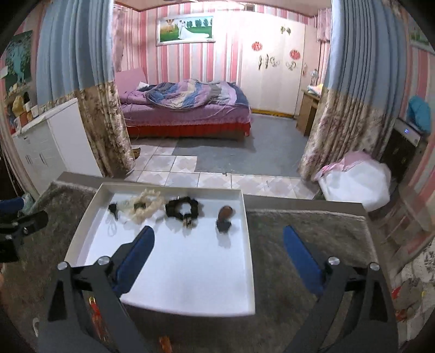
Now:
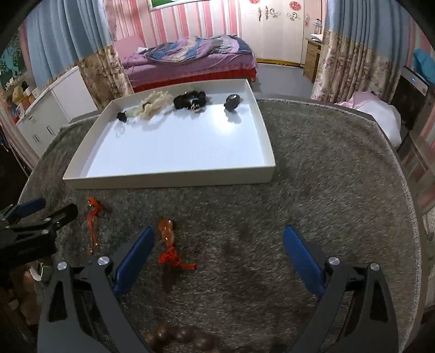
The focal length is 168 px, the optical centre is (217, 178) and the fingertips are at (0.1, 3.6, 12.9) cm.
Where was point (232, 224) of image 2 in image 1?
[218, 344]
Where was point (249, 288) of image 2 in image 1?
out of view
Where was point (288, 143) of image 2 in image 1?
[272, 271]
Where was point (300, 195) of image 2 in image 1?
[273, 322]
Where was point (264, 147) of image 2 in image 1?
[249, 287]
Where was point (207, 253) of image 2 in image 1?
out of view
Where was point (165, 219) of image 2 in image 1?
[163, 334]
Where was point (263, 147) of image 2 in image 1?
[248, 287]
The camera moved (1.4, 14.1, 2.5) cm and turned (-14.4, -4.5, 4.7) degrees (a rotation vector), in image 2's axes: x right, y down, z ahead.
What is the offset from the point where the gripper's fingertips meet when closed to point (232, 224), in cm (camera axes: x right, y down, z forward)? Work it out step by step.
In image 1: (218, 344)
Lens distortion: too large to triangulate
Estimated depth ≈ 17.6 cm
Right of the camera ≈ 1.6 cm
Down from the camera ≈ 5.0 cm
From the fingertips = (right, down, depth) − fingertips = (1.6, 5.0, 17.6) − (0.1, 3.6, 12.9) = (1.5, 1.4, 4.7) cm
Between the fingers? no
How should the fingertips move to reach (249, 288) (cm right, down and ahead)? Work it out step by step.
In image 1: out of view, so can't triangulate
Estimated depth ≈ 13.5 cm
Right of the camera ≈ 3.1 cm
Down from the camera ≈ 10.6 cm
From the fingertips = (right, down, depth) − fingertips = (3.1, 10.6, 13.5) − (0.1, 3.6, 12.9) = (3.0, 7.0, 0.6) cm
Between the fingers? no
